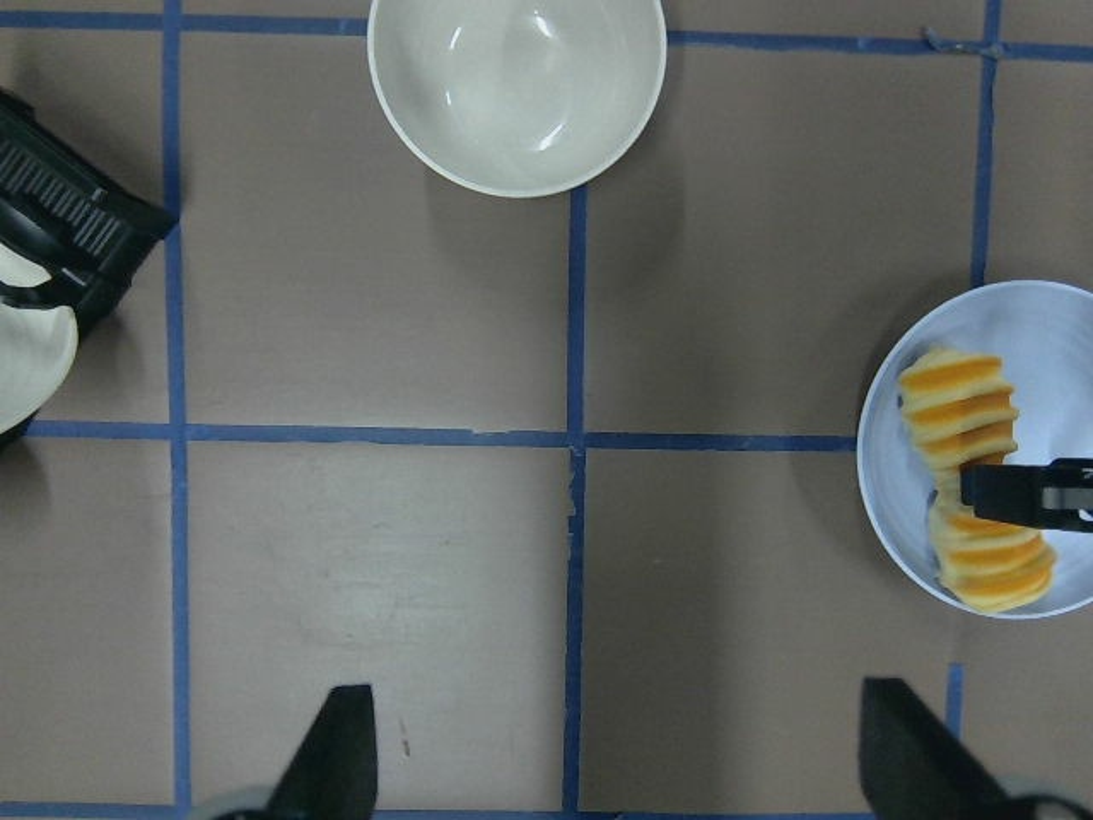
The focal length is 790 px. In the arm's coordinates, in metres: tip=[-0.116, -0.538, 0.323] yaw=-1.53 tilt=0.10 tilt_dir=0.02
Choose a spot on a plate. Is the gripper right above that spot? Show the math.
Plate: at (1030, 323)
Going straight down, the gripper lands at: (575, 501)
Offset right in the image ≈ 0.278 m
Offset up in the image ≈ 0.104 m
Image right, in the arm's axes = (cos(yaw), sin(yaw)) = (cos(-1.53), sin(-1.53)) = (0.041, -0.999)
Image up, in the arm's axes = (-sin(yaw), cos(yaw)) = (0.999, 0.041)
Move = offset right · image right + offset up · image up = 0.278 · (0.041, -0.999) + 0.104 · (0.999, 0.041) = (0.115, -0.273) m
Target = tip + move = (-0.116, -0.538) + (0.115, -0.273) = (-0.001, -0.811) m
Distance to move = √(0.115² + (-0.273)²) = 0.296 m
Lined up (within 0.02 m)? 0.296 ≥ 0.02, so no
